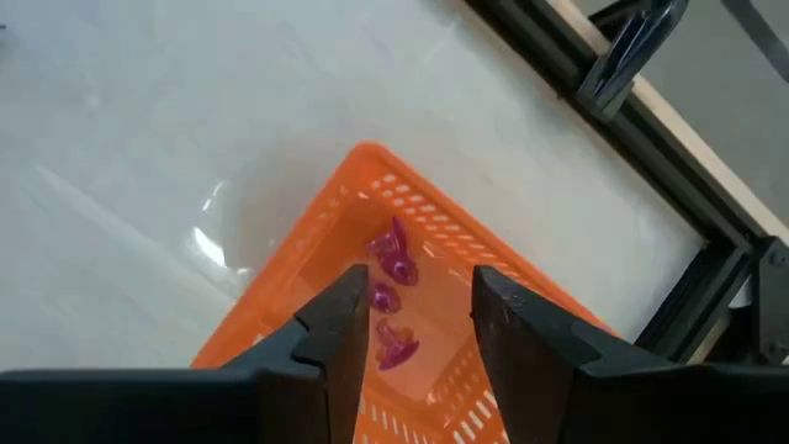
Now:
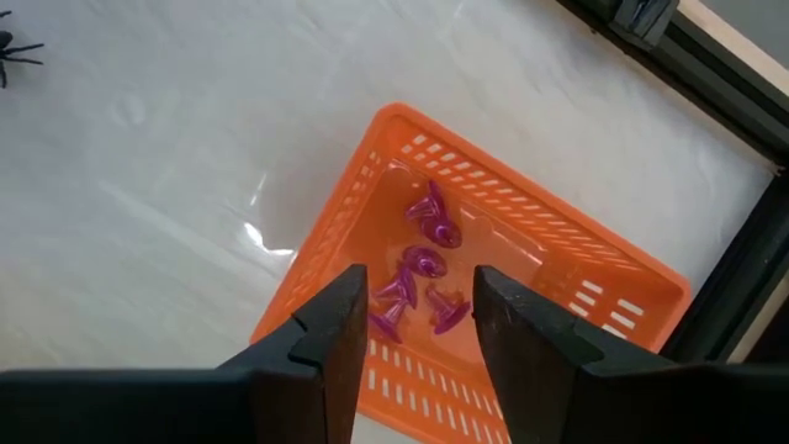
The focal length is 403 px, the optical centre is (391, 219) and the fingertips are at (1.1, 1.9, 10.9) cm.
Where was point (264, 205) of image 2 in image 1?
[225, 220]
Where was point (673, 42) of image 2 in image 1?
[626, 119]
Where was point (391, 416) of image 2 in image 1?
out of view
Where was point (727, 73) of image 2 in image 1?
[669, 152]
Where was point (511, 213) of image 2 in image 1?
[467, 258]
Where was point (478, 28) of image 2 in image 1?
[455, 78]
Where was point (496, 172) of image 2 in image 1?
[459, 219]
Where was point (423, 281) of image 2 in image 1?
[376, 316]
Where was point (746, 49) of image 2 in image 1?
[686, 134]
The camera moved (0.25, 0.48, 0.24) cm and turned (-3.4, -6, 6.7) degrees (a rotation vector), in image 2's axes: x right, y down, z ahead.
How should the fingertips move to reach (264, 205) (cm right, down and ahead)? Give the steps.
In image 1: (225, 220)
Lens distortion: small
Without the rotation = (225, 220) rotated by (3.4, 6, -6.7) degrees = (272, 213)
Parallax in x = 272 - 264 = 8 px, too small to triangulate
Estimated depth: about 19.9 cm
Right of the camera = (x - centre x) * depth / focal length = (264 - 391) * 19.9 / 403 = -6.3 cm
Down from the camera = (y - centre y) * depth / focal length = (205 - 219) * 19.9 / 403 = -0.7 cm
Offset = (right, down, depth) - fingertips = (-6.3, -0.7, 19.9) - (1.1, 1.9, 10.9) = (-7.4, -2.6, 9.0) cm
Between the fingers? no
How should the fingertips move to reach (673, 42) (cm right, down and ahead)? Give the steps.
In image 1: (626, 119)
Lens distortion: small, but there's too little parallax to triangulate reliably
Estimated depth: about 19.6 cm
Right of the camera: about 14.0 cm
Down from the camera: about -8.7 cm
Offset = (right, down, depth) - fingertips = (14.0, -8.7, 19.6) - (1.1, 1.9, 10.9) = (12.9, -10.6, 8.7) cm
Between the fingers? no
